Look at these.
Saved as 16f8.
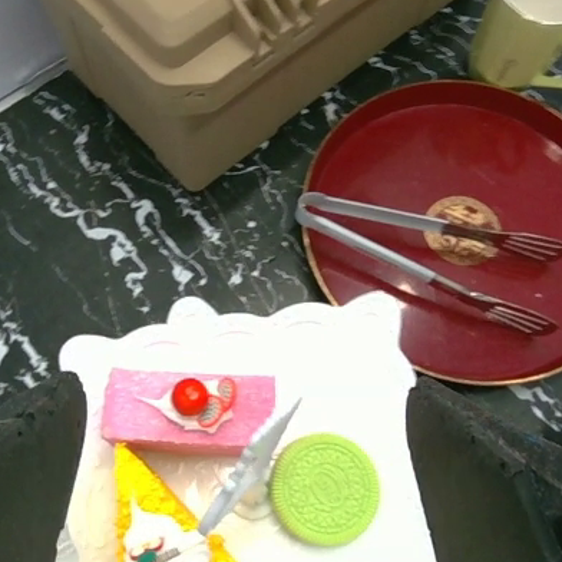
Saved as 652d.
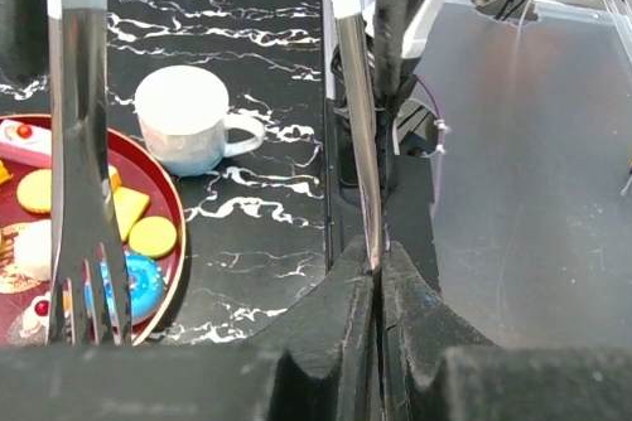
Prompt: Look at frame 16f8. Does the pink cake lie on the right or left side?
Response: left

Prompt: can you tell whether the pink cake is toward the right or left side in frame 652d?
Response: left

